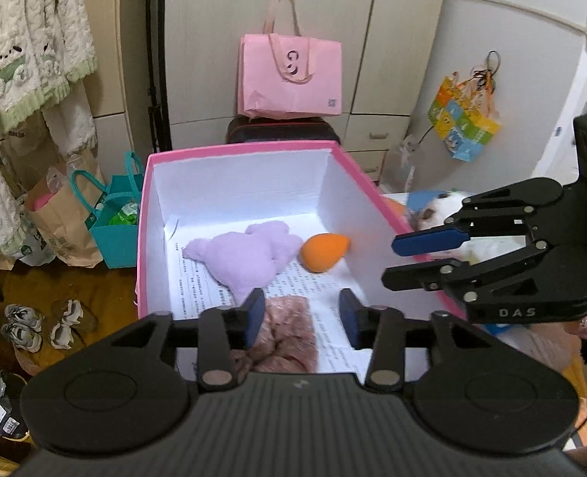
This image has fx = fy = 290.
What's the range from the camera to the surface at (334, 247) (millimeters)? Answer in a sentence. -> The camera sees the surface at (334, 247) at a depth of 304 millimeters.
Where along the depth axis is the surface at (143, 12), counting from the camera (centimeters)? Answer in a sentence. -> In camera coordinates, the surface at (143, 12) has a depth of 70.7 centimeters.
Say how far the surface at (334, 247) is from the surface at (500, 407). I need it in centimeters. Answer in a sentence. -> Taking depth into account, the surface at (334, 247) and the surface at (500, 407) are 26.4 centimeters apart.
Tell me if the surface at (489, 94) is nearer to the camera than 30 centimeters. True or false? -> false
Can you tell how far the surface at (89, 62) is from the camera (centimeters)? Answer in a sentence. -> In this image, the depth of the surface at (89, 62) is roughly 56.3 centimeters.
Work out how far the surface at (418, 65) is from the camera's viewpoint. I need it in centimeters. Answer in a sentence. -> The surface at (418, 65) is at a depth of 97.3 centimeters.
